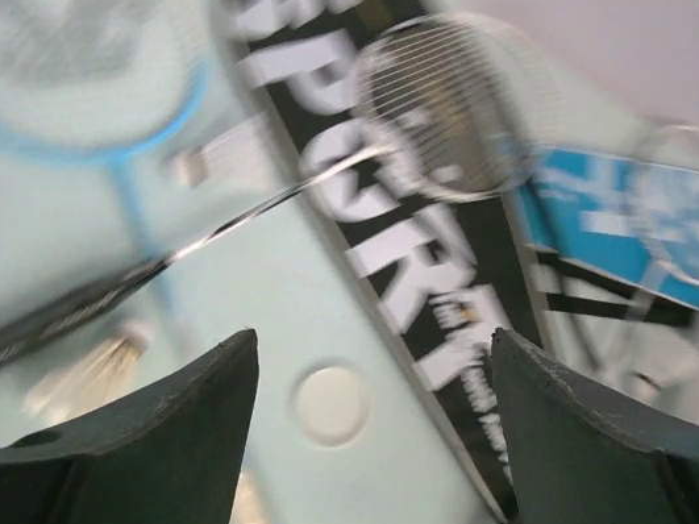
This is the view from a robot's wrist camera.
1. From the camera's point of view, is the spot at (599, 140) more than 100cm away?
no
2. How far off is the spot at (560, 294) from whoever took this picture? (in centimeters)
roughly 54.2cm
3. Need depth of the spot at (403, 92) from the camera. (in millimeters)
roughly 508mm
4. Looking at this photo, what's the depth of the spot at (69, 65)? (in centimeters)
roughly 41.8cm
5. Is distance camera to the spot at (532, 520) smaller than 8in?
yes
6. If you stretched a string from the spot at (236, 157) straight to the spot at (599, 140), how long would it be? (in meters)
roughly 0.455m
